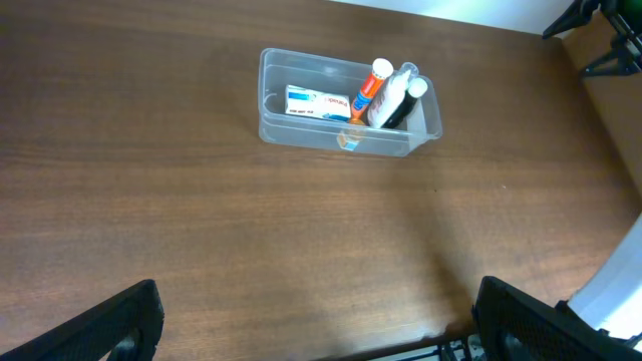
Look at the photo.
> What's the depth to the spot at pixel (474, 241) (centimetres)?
62.0
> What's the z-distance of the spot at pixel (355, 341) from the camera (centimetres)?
49.0
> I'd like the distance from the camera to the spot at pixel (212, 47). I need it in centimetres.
61.4
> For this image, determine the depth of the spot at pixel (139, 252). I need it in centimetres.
45.2
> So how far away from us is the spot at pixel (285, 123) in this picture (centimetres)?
50.3
